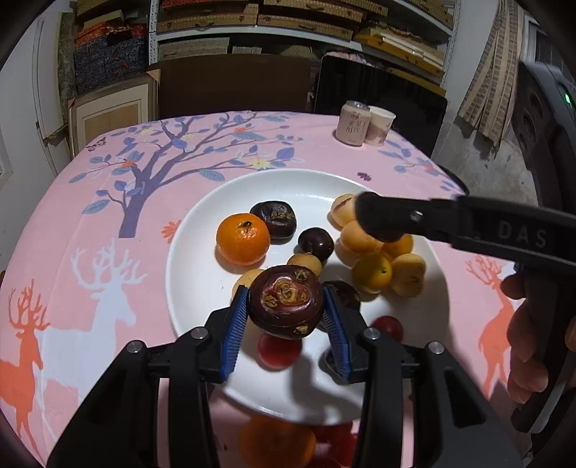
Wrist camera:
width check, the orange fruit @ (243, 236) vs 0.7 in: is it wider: Yes
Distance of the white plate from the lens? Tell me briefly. The depth at the white plate is 4.8 in.
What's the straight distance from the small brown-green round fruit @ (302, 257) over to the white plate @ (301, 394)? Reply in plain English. Straight-line distance, the small brown-green round fruit @ (302, 257) to the white plate @ (301, 394): 4.1 in.
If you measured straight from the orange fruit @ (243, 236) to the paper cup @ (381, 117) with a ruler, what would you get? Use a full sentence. From the orange fruit @ (243, 236) to the paper cup @ (381, 117) it is 16.6 in.
